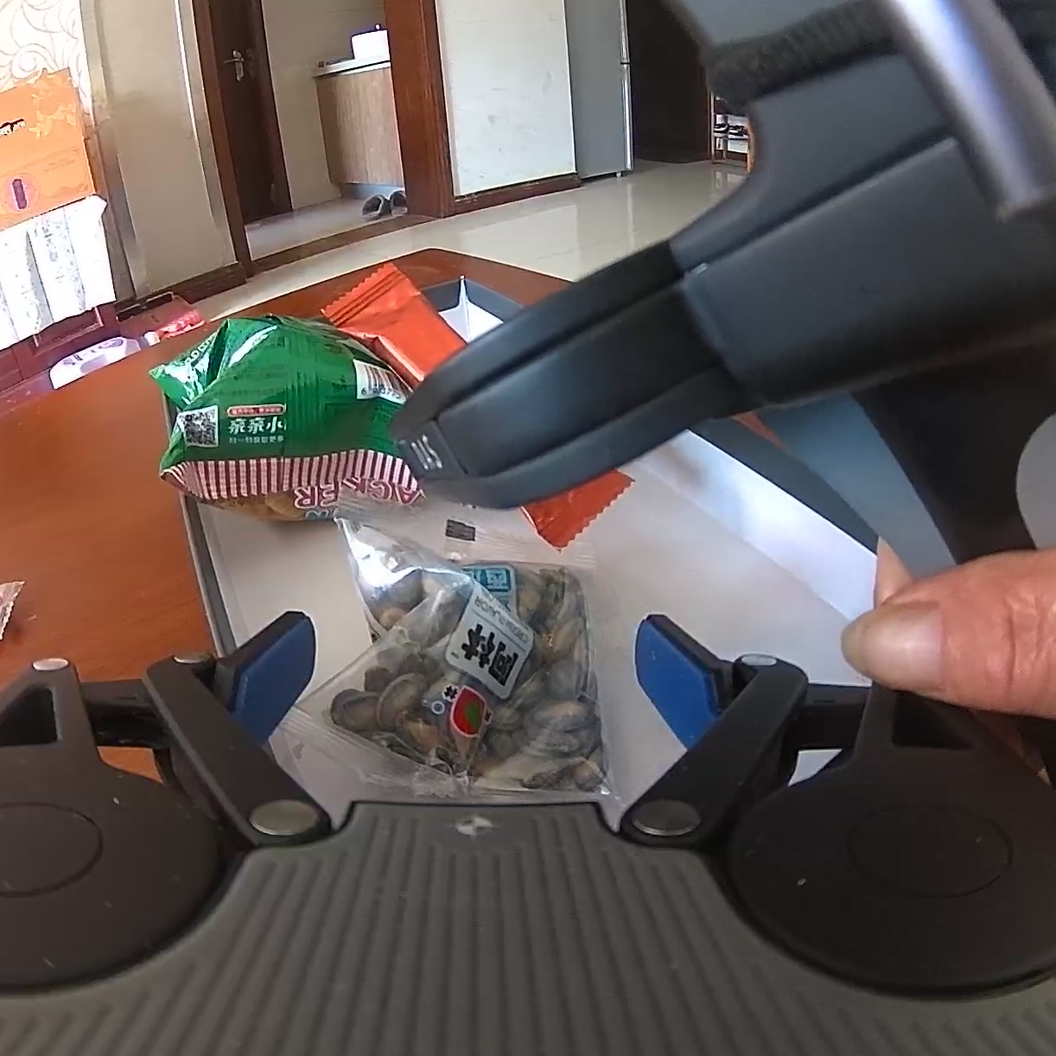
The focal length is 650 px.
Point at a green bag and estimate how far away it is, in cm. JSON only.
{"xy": [283, 406], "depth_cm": 20.7}
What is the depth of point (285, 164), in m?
3.354
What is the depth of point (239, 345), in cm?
22.2
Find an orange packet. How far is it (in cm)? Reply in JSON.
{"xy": [403, 344], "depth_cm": 22.1}
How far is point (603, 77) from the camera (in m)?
3.046
